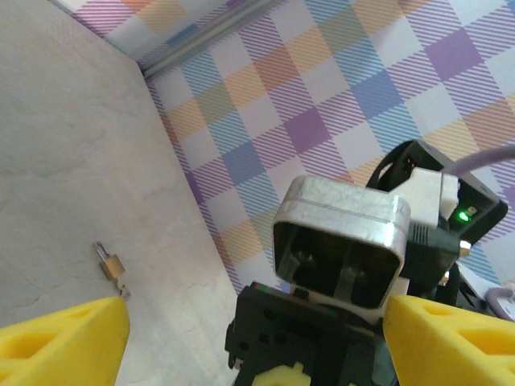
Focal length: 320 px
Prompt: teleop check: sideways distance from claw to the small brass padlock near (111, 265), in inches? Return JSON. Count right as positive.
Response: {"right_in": -6.6}

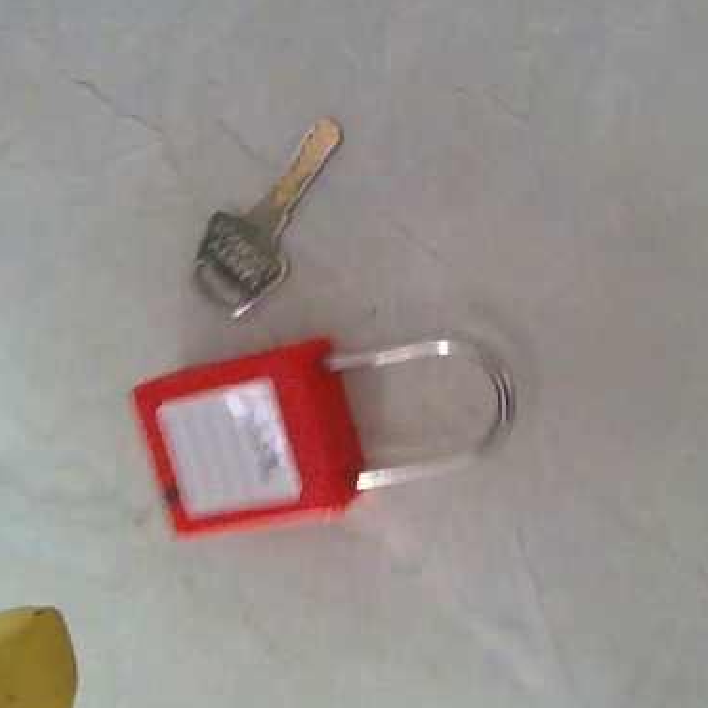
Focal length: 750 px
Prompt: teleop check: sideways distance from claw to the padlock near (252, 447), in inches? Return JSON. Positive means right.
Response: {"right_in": -1.5}

